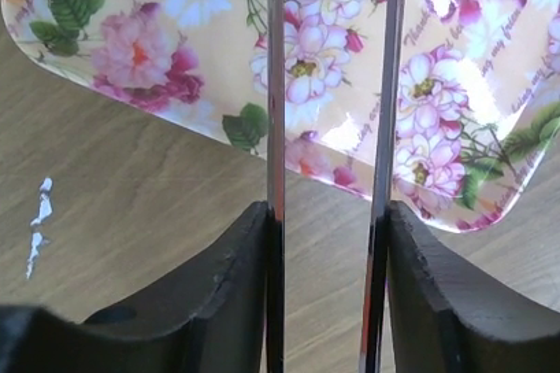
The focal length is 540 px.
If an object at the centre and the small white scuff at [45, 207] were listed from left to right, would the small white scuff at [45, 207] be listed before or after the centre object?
before

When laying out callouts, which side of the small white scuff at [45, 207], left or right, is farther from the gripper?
left

